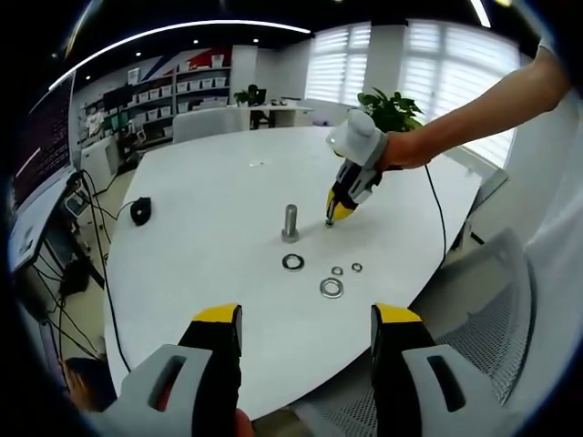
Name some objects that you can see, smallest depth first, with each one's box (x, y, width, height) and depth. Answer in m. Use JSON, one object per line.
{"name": "black computer mouse", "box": [130, 198, 21, 28], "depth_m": 0.334}
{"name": "metal bolt", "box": [281, 204, 18, 39], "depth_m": 0.340}
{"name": "green potted plant", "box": [357, 87, 65, 45], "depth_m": 0.795}
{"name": "white office chair", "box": [173, 107, 71, 37], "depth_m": 0.918}
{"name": "green potted plant", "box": [234, 90, 16, 17], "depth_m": 2.476}
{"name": "white storage bin", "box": [177, 82, 12, 11], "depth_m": 2.756}
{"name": "white storage bin", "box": [189, 80, 11, 11], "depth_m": 2.885}
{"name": "white storage bin", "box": [178, 102, 11, 12], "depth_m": 3.040}
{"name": "white storage bin", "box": [214, 77, 12, 10], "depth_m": 3.163}

